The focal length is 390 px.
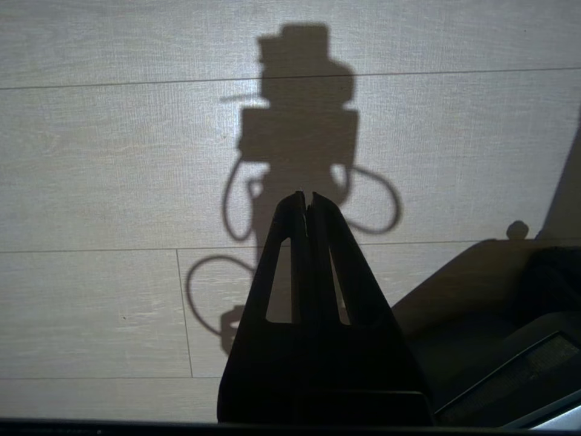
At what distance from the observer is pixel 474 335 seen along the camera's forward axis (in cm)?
46.7

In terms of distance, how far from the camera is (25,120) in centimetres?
43.3

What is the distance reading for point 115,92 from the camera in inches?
16.79

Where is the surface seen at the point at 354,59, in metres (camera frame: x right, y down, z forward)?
(0.067, -0.169, 0.424)

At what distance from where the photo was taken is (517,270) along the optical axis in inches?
19.73

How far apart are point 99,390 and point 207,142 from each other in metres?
0.394

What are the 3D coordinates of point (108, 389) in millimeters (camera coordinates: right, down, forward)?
(-261, 246, 548)

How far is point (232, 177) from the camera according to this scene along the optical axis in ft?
1.502

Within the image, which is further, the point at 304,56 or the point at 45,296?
the point at 45,296

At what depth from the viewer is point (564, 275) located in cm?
42.0

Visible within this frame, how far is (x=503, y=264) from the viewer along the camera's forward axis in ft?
1.635

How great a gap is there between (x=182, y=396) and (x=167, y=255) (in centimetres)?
21.9

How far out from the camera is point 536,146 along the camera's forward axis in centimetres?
45.7

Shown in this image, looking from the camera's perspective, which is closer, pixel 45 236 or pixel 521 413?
pixel 521 413

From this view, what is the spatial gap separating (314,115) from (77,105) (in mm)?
265

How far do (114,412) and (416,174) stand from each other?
53.4 centimetres

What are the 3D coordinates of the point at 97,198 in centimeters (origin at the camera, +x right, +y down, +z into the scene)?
(-23.2, -2.3, 46.2)

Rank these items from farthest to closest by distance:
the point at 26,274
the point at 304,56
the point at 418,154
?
the point at 26,274 → the point at 418,154 → the point at 304,56

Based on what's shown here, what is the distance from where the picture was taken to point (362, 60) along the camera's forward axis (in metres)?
0.425

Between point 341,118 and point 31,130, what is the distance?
13.92 inches

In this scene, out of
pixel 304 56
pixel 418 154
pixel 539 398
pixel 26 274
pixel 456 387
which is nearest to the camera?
pixel 539 398

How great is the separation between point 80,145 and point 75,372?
324 mm

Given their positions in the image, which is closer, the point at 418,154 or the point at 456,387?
the point at 456,387
